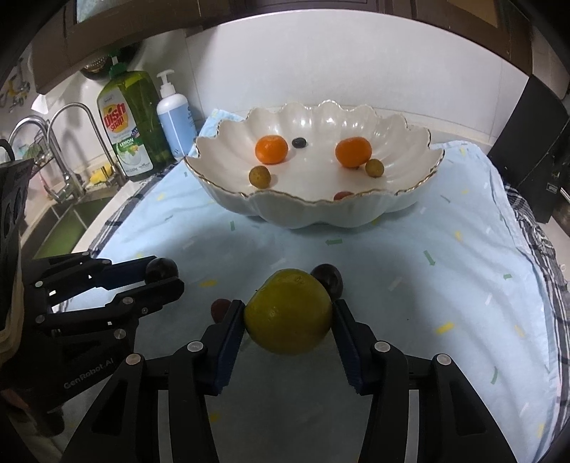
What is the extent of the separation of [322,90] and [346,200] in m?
0.29

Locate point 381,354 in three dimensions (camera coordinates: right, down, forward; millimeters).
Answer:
(34, 40, 69)

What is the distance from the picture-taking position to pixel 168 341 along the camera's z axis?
0.466 ft

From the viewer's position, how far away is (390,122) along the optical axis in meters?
0.25

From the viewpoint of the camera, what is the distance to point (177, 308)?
16.2 cm

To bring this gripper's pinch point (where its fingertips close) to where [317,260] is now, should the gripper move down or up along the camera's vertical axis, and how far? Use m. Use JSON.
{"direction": "up", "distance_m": 0.024}

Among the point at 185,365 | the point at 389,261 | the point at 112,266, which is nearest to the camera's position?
the point at 185,365

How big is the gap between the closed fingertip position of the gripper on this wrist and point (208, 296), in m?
0.08

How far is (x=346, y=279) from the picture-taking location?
0.540ft

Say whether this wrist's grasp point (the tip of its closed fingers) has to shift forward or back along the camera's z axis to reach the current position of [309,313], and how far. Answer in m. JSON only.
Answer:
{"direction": "back", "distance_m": 0.032}

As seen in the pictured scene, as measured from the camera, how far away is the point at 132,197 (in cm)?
28.7

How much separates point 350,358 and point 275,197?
9.7 centimetres

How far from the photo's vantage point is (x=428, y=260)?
0.17 meters

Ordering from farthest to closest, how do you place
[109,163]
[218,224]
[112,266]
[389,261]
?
[109,163]
[218,224]
[389,261]
[112,266]

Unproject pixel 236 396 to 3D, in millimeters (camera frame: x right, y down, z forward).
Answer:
(-34, 97, 114)

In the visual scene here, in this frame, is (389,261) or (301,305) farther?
(389,261)

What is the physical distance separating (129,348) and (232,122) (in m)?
0.31

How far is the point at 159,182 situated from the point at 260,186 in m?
0.20

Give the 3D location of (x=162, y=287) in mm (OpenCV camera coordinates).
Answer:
(-85, 29, 129)

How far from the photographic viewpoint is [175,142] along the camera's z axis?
33.0 centimetres

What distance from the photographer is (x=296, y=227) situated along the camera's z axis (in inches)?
6.81

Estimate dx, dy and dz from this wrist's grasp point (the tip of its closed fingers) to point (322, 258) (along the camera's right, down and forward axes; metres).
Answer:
(0.028, -0.026, 0.051)

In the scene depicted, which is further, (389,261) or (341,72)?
(341,72)

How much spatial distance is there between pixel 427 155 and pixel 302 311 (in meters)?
0.21

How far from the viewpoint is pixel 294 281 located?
0.11m

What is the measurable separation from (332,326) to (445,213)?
19.6 cm

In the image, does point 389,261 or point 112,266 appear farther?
point 389,261
